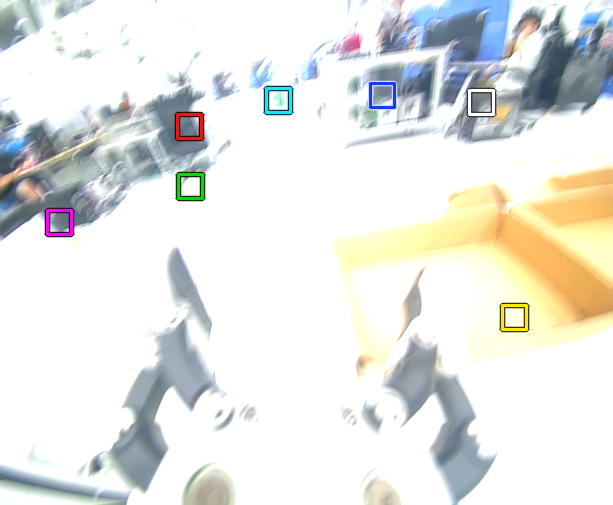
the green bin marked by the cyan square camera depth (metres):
5.42
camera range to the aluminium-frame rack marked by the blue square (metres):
2.87
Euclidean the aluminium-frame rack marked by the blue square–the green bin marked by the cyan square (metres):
3.45
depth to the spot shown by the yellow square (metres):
0.29
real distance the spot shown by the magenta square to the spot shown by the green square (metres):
1.61
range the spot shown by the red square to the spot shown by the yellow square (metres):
3.38
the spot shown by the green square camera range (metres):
2.89
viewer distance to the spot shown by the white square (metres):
2.29
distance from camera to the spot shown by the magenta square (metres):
2.57
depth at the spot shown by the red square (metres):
2.74
